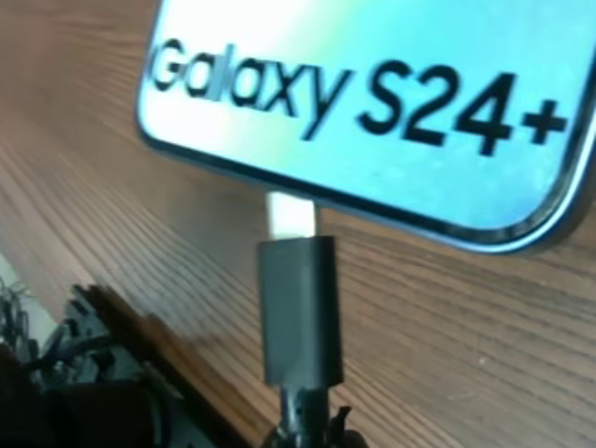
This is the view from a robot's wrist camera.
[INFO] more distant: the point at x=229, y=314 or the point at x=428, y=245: The point at x=229, y=314.
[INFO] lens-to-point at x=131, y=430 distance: 348 millimetres.
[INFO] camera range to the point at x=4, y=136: 671 millimetres.
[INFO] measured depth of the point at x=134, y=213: 471 millimetres.
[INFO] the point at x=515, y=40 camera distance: 60 millimetres.
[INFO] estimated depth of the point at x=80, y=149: 545 millimetres.
